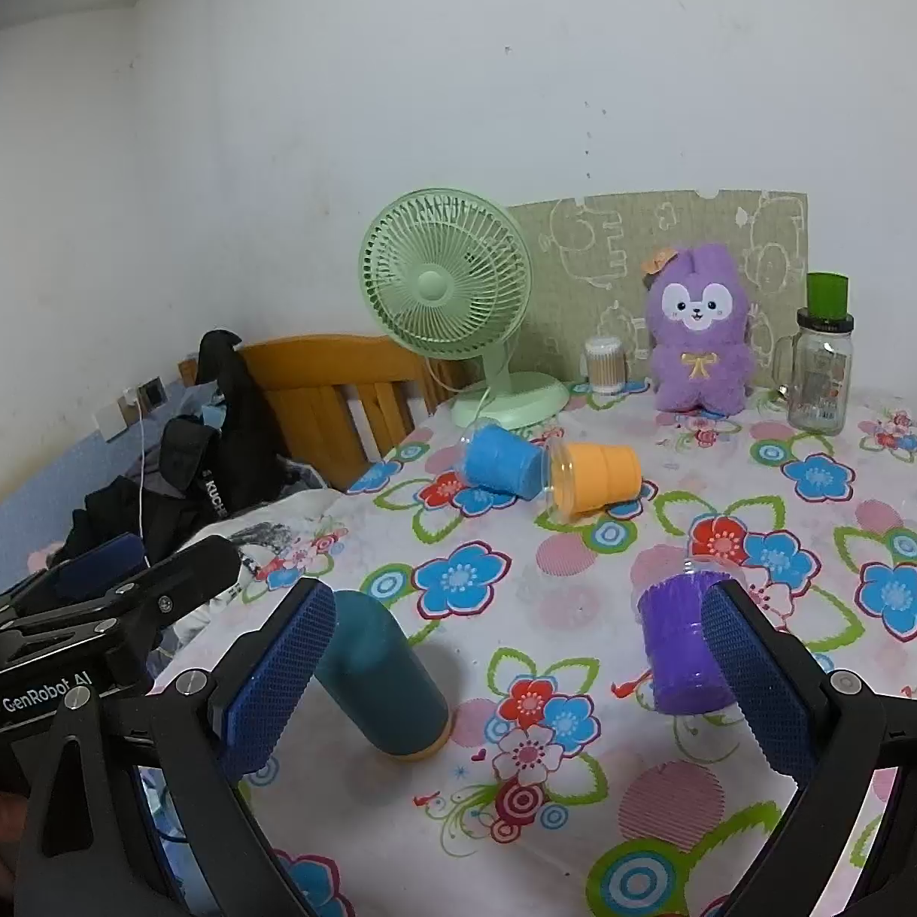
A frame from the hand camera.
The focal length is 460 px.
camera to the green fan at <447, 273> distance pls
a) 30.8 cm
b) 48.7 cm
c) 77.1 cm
b
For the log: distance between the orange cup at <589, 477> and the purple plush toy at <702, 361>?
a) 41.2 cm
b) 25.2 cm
b
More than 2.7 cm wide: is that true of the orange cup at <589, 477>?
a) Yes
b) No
a
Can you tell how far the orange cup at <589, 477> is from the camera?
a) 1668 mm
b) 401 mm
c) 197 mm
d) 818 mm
b
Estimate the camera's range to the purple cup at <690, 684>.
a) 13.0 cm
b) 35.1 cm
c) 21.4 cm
c
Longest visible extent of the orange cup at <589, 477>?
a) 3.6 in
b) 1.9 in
a
